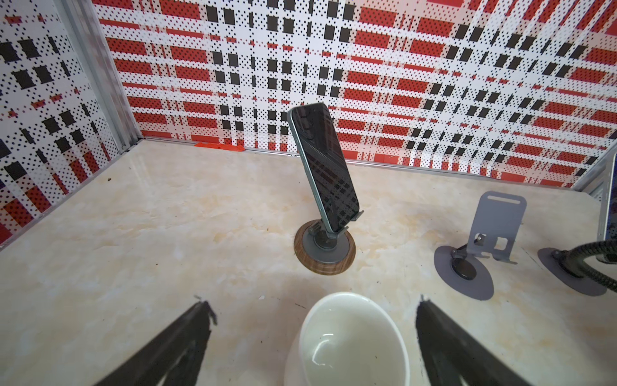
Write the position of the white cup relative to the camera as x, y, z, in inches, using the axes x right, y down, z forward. (1.3, 5.0, 8.1)
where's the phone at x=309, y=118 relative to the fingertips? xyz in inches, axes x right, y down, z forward (-0.1, -5.1, 6.3)
